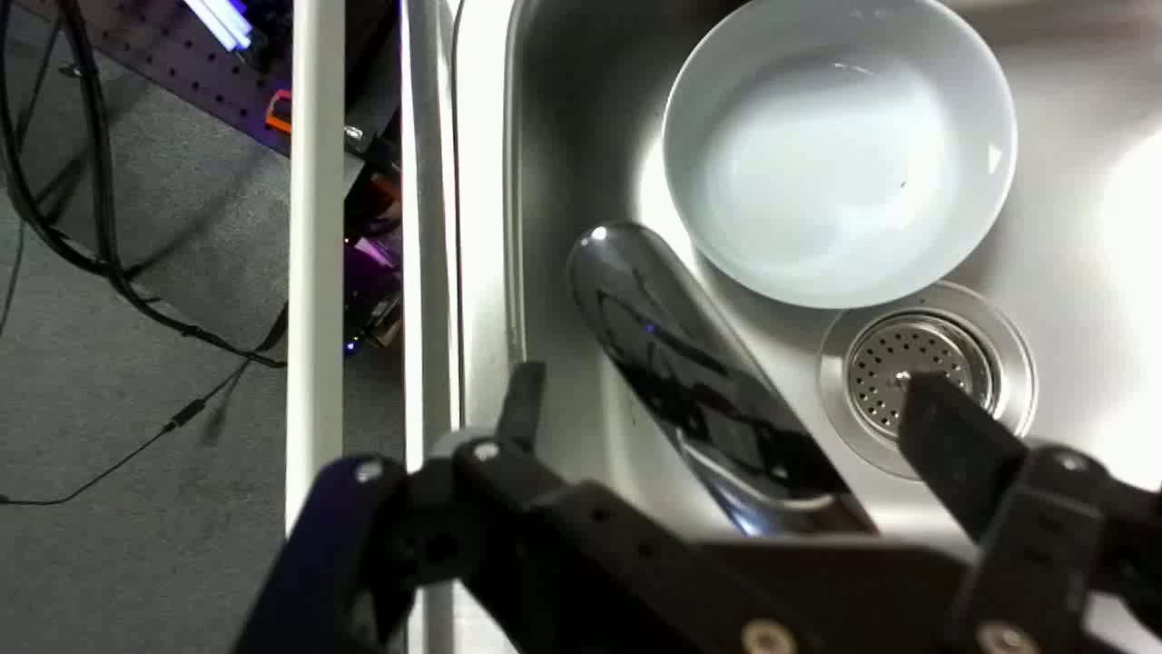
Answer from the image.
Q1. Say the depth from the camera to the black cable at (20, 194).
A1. 21.5 inches

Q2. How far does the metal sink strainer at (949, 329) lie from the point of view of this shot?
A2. 15.5 inches

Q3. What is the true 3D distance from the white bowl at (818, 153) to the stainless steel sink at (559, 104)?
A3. 6.5 inches

